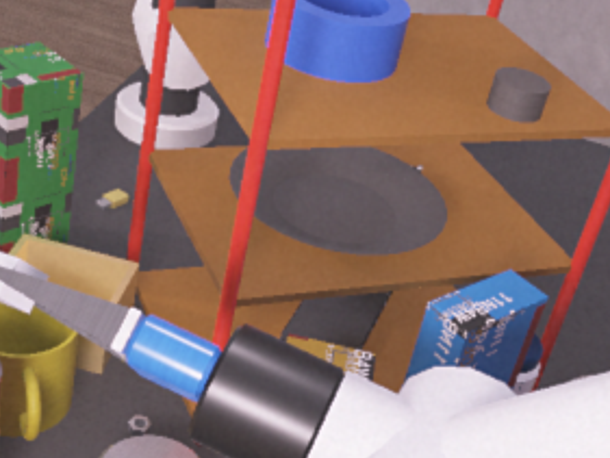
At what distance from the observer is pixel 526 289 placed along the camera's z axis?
2.686 feet

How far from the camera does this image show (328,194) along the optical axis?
962mm

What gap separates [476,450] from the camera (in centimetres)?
53.1

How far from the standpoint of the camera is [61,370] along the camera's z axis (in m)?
0.844

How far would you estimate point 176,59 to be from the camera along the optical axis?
1211mm

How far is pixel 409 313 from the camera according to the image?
1078 mm

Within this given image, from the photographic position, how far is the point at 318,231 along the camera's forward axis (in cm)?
90.8

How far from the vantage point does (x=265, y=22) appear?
915 mm
